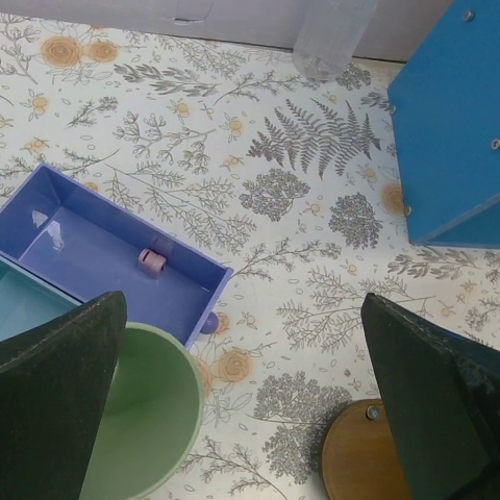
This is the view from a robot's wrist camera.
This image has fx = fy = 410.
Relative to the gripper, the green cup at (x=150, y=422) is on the left.
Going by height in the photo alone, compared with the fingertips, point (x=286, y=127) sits higher.
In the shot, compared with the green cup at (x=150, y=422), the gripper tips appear higher.
